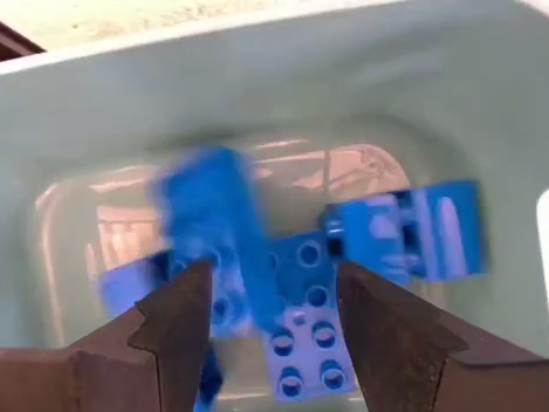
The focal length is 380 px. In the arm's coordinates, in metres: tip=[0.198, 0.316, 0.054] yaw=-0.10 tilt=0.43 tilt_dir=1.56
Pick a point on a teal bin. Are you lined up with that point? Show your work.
Teal bin: at (96, 117)
Spot straight below the gripper: (272, 273)
Gap right in the picture ≈ -0.055 m
Gap up in the picture ≈ 0.052 m
Picture right, in the arm's axes = (cos(yaw), sin(yaw)) = (cos(-0.10), sin(-0.10)) = (0.995, -0.100)
Picture up, in the arm's axes = (-sin(yaw), cos(yaw)) = (0.100, 0.995)
Move = gap right * picture right + gap up * picture up = -0.055 * (0.995, -0.100) + 0.052 * (0.100, 0.995) = (-0.050, 0.057) m
Target = tip + move = (0.198, 0.316) + (-0.050, 0.057) = (0.148, 0.373) m
Distance to move = sqrt((-0.050)^2 + 0.057^2) = 0.076 m
Lined up (within 0.02 m)? 0.076 >= 0.02, so no
